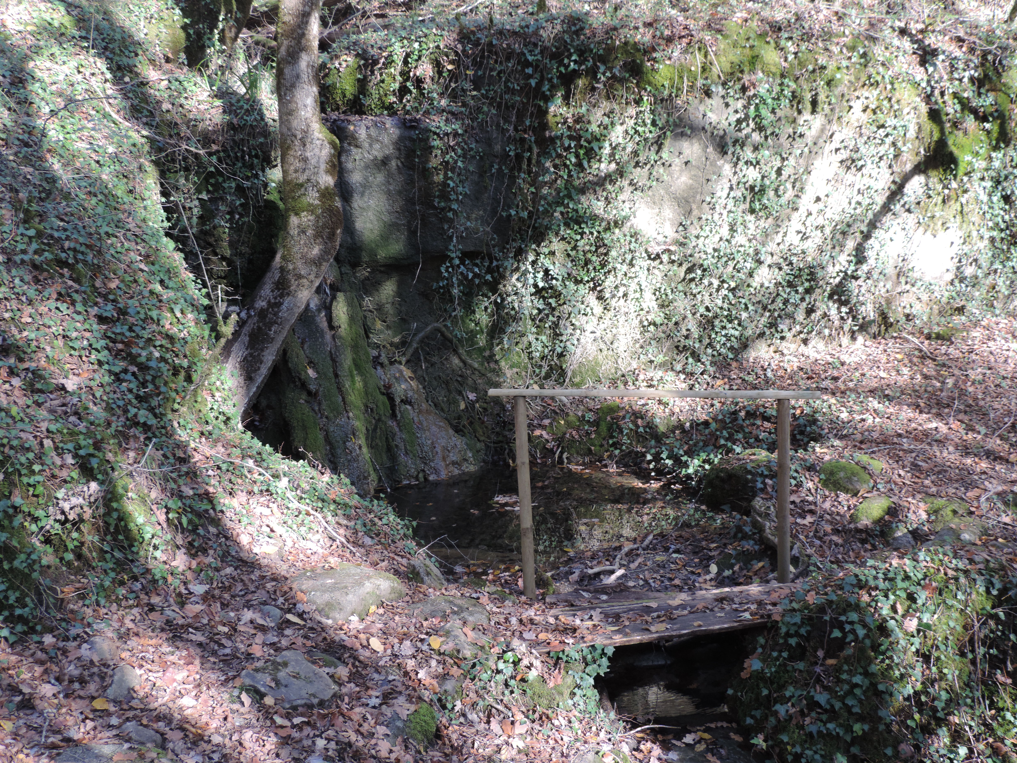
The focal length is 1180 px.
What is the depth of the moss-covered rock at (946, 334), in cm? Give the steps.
Endpoints: (928, 332), (960, 332)
Physical size ≈ 27.6 cm
Size in the image = 960 - 928 = 32 px
Distance = focal length · physical size / size in the image = 1180 · 27.6 / 32 = 1017.8 cm
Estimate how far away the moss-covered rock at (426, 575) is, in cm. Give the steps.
Endpoints: (407, 569), (446, 582)
Physical size ≈ 21.7 cm
Size in the image = √((446 - 407)² + (582 - 569)²) = 41 px
Distance = focal length · physical size / size in the image = 1180 · 21.7 / 41 = 624.5 cm
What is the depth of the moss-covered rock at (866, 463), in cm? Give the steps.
Endpoints: (854, 455), (882, 470)
Physical size ≈ 20.3 cm
Size in the image = √((882 - 854)² + (470 - 455)²) = 32 px
Distance = focal length · physical size / size in the image = 1180 · 20.3 / 32 = 748.6 cm
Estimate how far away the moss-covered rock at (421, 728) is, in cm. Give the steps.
Endpoints: (432, 708), (407, 736)
Physical size ≈ 13.1 cm
Size in the image = √((432 - 407)² + (736 - 708)²) = 38 px
Distance = focal length · physical size / size in the image = 1180 · 13.1 / 38 = 406.8 cm
